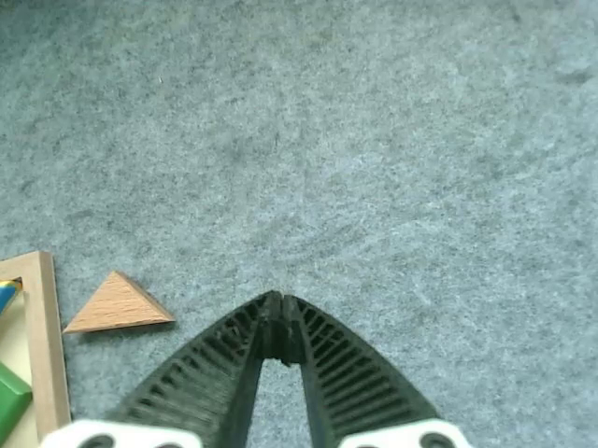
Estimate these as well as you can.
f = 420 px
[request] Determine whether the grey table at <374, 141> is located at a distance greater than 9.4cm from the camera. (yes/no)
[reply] yes
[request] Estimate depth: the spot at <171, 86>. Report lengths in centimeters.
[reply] ~21.4cm
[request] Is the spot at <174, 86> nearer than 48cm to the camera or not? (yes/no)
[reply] yes
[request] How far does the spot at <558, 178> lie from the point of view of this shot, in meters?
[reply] ~0.177m
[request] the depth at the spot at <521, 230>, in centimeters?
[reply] ~17.4cm
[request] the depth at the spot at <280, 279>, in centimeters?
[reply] ~18.3cm
